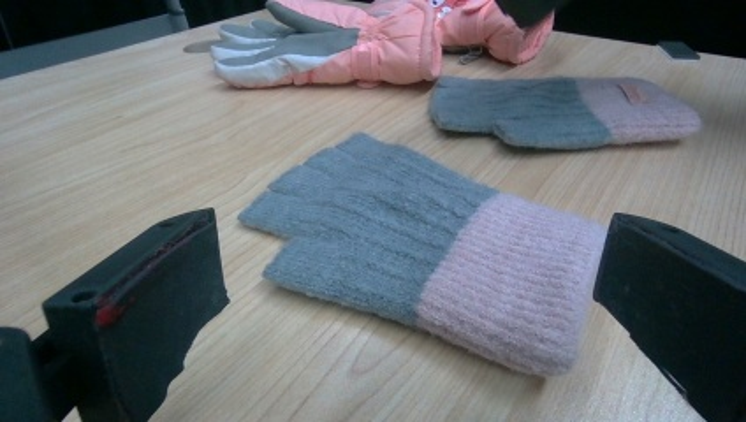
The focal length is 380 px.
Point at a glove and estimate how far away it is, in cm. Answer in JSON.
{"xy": [431, 250], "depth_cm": 15.6}
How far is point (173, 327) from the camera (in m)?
0.07
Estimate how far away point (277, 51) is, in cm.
31.7
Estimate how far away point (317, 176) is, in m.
0.21
